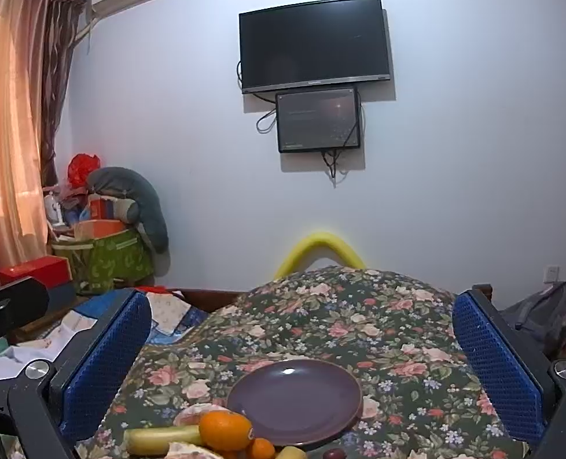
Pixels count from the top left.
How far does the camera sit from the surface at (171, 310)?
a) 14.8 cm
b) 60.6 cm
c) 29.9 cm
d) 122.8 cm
d
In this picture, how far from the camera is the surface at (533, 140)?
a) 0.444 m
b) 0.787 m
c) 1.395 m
c
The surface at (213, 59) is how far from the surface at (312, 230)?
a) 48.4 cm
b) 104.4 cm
b
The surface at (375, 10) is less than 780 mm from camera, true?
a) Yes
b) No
b
